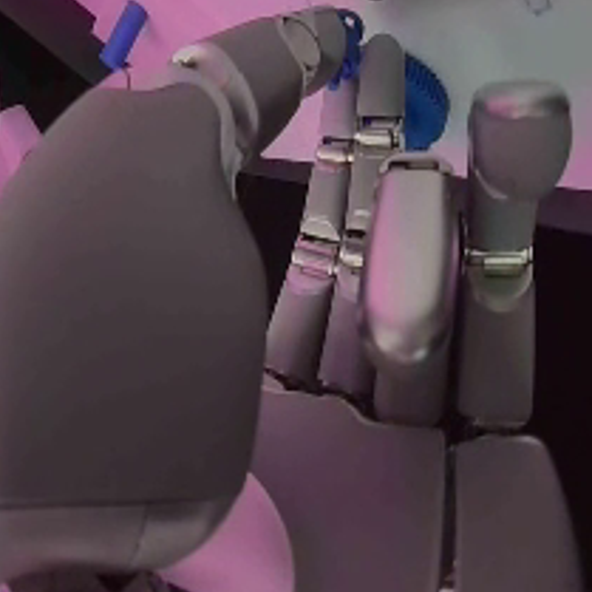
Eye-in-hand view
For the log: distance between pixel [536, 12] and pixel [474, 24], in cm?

Somewhere around 2.5 cm.

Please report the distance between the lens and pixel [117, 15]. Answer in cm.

It's 22.6 cm away.

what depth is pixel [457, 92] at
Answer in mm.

Estimated at 156 mm.

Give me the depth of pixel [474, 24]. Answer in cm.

Estimated at 11.8 cm.

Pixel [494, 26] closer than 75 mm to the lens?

No.

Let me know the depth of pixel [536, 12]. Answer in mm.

Around 100 mm.

